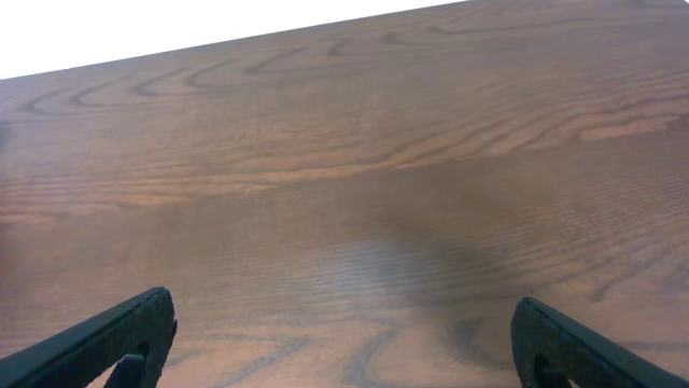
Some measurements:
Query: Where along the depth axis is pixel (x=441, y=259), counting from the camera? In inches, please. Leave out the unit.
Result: 13.6
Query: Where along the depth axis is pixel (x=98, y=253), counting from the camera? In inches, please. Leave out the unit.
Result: 15.8
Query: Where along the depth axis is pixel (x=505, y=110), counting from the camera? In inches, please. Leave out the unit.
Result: 17.6
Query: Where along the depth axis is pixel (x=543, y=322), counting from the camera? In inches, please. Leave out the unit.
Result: 3.2
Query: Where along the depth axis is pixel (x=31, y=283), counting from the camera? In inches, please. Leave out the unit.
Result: 15.3
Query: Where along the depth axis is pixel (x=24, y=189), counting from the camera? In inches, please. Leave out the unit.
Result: 18.7
